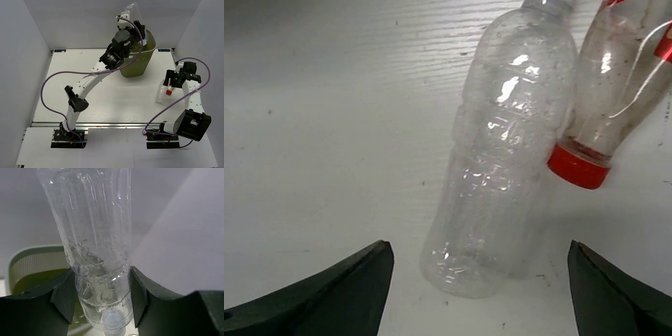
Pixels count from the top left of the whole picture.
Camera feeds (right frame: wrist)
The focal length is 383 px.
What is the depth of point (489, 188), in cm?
23.7
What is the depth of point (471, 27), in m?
0.26
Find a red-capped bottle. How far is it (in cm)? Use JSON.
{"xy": [622, 85], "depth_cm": 21.8}
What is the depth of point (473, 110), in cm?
23.4
